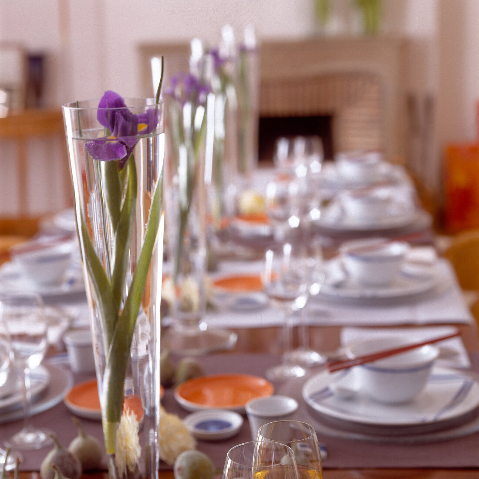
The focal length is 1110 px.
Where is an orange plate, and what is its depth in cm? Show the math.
Position in the image: (87, 399)
Opposite edges: (64, 401), (163, 392)
Size in the image = √((163 - 64)² + (401 - 392)²) = 99 px
Physical size ≈ 14.0 cm
Distance = focal length × physical size / size in the image = 1110 × 14.0 / 99 = 157.0 cm
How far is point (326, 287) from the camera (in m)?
1.976
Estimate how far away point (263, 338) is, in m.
1.794
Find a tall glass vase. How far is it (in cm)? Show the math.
Position in the image: (189, 217)
Opposite edges: (185, 73), (191, 354)
Size in the image = √((191 - 185)² + (354 - 73)²) = 281 px
Physical size ≈ 47.0 cm
Distance = focal length × physical size / size in the image = 1110 × 47.0 / 281 = 185.7 cm
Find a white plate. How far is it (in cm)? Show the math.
Position in the image: (379, 293)
Opposite edges: (322, 285), (444, 278)
Size in the image = √((444 - 322)² + (285 - 278)²) = 122 px
Physical size ≈ 21.7 cm
Distance = focal length × physical size / size in the image = 1110 × 21.7 / 122 = 197.4 cm
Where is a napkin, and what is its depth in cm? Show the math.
Position in the image: (416, 335)
Opposite edges: (343, 328), (465, 350)
Size in the image = √((465 - 343)² + (350 - 328)²) = 124 px
Physical size ≈ 19.1 cm
Distance = focal length × physical size / size in the image = 1110 × 19.1 / 124 = 171.0 cm
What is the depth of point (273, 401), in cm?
141.4
